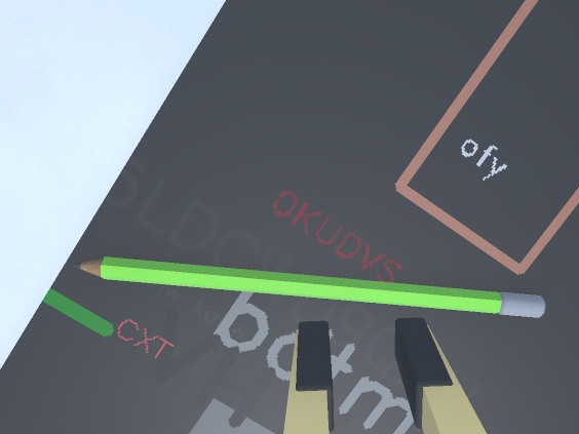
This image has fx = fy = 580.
in the cam frame, jaws up or down toward point column 387, row 408
Answer in a sentence.
Answer:
Seen from the hand camera, aiming at point column 387, row 408 calls for a shift down.
How should I move, left or right, to get my gripper in line with the pencil? Answer in a sentence.
Answer:
To center on the pencil, the arm must translate left.
Based on this wrist cam shot, is point column 232, row 340 left of where the TCP is now?
Answer:
Yep.
